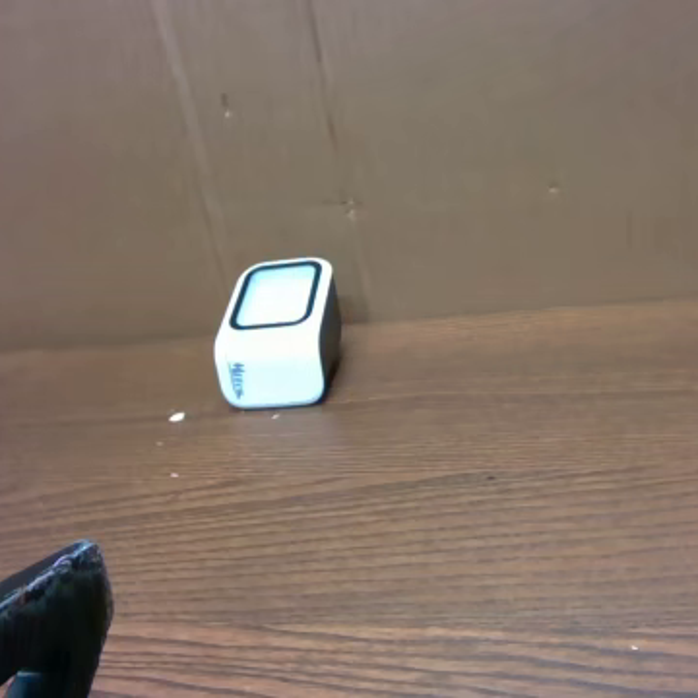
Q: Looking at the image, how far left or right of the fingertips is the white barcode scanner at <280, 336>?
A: Left 4.2 inches
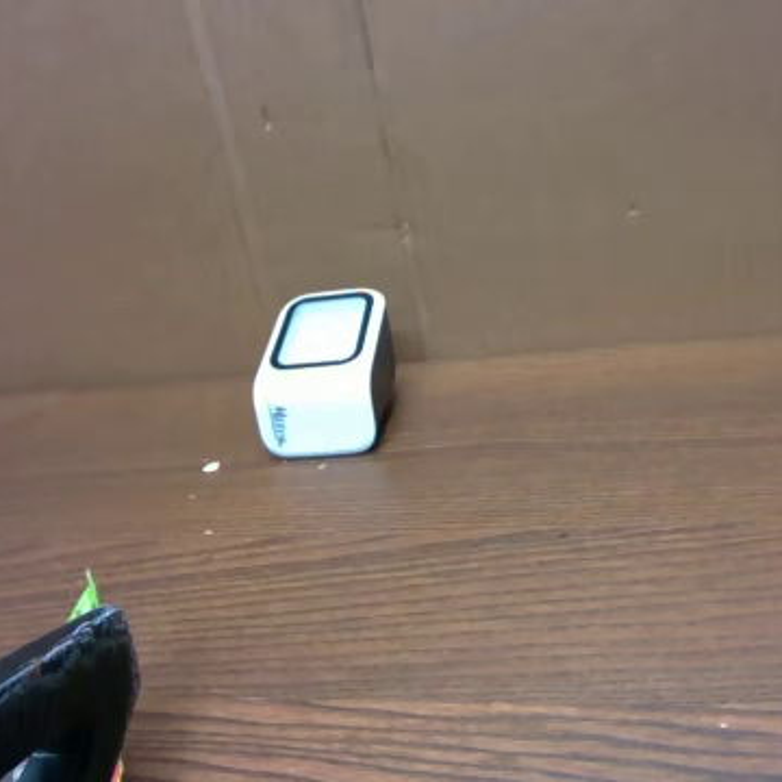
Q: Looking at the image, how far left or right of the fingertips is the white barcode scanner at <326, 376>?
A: Left 4.2 inches
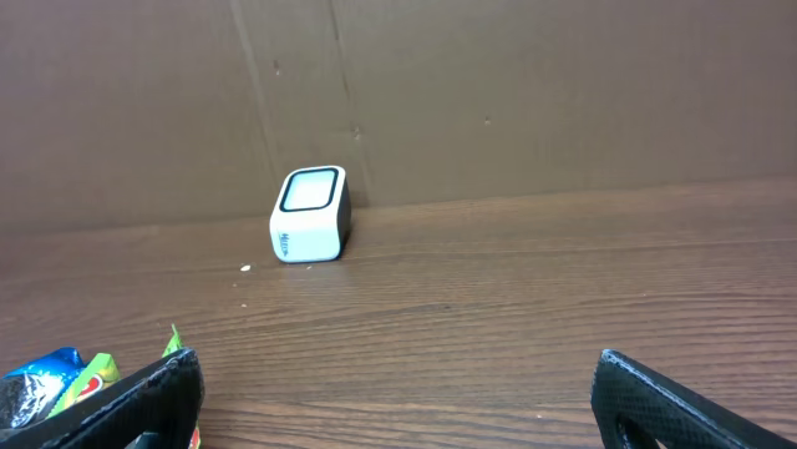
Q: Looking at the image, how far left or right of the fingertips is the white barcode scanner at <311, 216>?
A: Left 4.2 inches
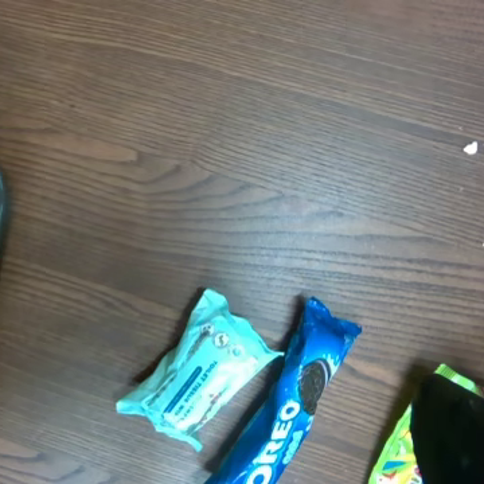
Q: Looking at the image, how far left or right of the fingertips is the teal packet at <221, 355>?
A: Right 1.4 inches
